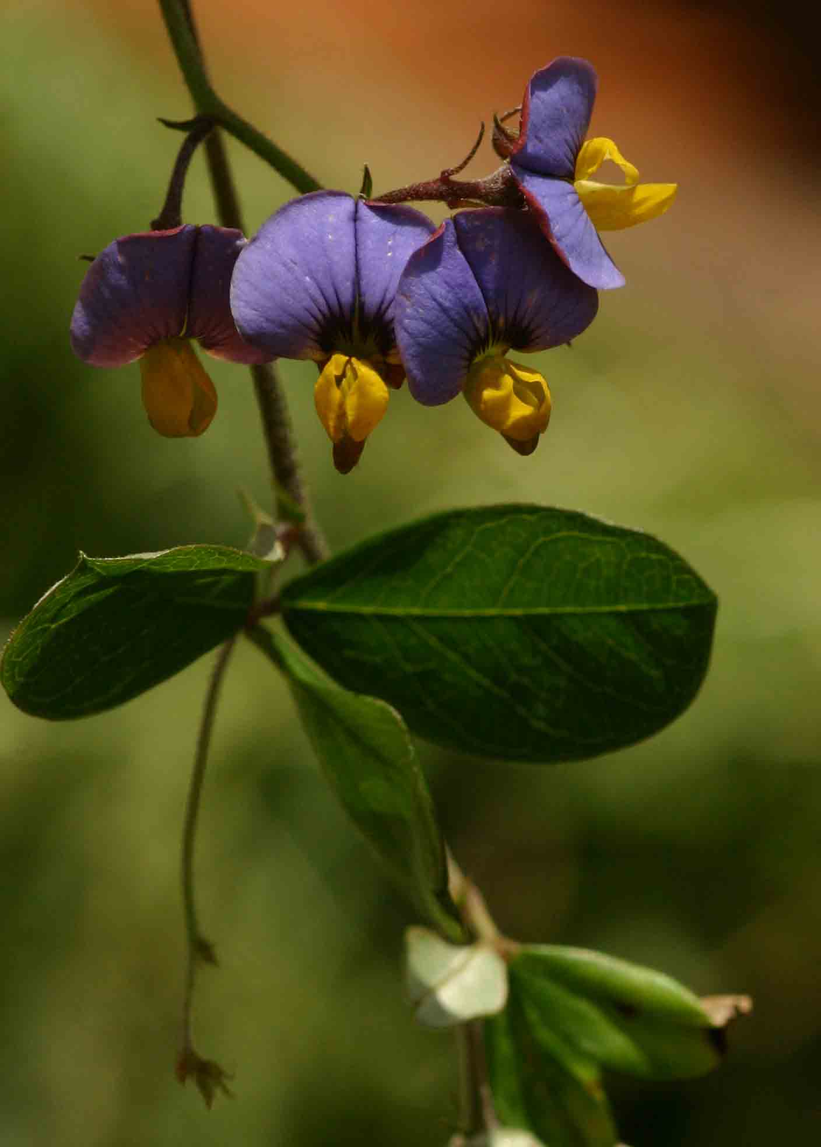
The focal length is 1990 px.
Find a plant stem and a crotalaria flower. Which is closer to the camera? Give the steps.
Plant stem: pixel (188, 841), depth ~ 17.2 cm
Crotalaria flower: pixel (332, 302), depth ~ 14.0 cm
Depths: 14.0 < 17.2
Closer to the camera: crotalaria flower
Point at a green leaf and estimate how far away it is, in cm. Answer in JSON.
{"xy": [512, 630], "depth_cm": 15.4}
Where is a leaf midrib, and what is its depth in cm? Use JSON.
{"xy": [489, 610], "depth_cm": 15.4}
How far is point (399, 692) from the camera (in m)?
0.158
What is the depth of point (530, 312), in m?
0.141
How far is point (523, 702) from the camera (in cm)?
15.4
